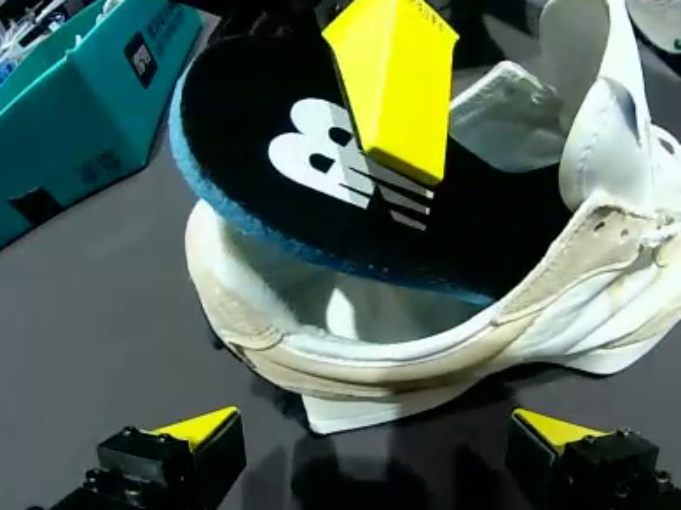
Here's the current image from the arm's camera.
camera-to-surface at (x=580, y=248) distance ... 0.083 m
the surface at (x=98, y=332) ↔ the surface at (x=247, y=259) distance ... 0.213 m
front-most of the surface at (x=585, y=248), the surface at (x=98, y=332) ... the surface at (x=585, y=248)
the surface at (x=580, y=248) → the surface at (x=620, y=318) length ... 0.061 m
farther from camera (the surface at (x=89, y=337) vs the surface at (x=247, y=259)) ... the surface at (x=89, y=337)
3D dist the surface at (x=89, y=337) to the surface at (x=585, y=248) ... 0.305 m
